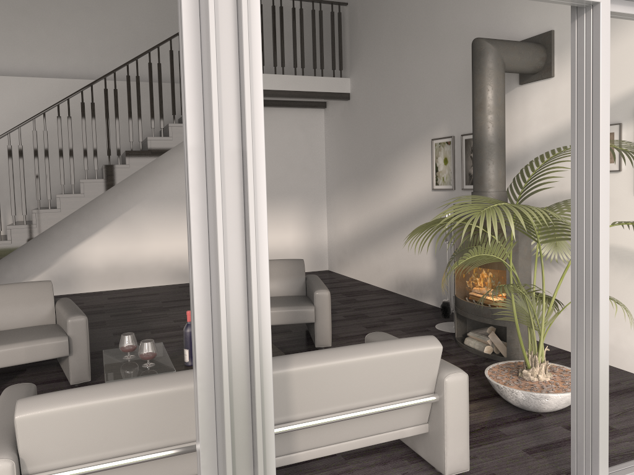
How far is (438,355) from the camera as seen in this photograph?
2.60 meters

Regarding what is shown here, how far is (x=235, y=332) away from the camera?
1.71 meters

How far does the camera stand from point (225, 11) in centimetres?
165

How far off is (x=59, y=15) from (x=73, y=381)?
6.49 meters

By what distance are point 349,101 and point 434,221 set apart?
4.86 m

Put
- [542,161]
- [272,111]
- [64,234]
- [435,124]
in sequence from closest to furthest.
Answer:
1. [542,161]
2. [435,124]
3. [64,234]
4. [272,111]

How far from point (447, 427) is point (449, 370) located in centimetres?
27

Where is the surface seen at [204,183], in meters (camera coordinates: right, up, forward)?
(-0.36, 0.10, 1.73)

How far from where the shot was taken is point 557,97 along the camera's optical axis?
4.55 meters

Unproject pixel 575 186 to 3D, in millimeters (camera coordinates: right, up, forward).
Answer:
(1127, 130, 2393)

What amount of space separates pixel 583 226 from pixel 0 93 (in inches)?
294

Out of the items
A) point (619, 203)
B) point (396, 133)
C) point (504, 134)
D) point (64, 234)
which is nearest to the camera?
point (619, 203)

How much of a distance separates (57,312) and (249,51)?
3.56 meters

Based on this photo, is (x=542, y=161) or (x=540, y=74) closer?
(x=542, y=161)

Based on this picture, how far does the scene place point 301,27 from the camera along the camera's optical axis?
7.81m

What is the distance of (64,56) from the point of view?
846 centimetres

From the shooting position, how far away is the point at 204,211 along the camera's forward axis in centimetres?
174

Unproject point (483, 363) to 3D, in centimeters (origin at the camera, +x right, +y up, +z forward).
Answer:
(132, -117, 434)

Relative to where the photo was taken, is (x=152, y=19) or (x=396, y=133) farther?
(x=152, y=19)

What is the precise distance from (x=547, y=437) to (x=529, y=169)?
2.52 m

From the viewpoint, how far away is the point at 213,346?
1.75 m

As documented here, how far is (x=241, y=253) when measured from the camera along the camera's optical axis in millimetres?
1707

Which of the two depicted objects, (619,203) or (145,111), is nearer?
(619,203)
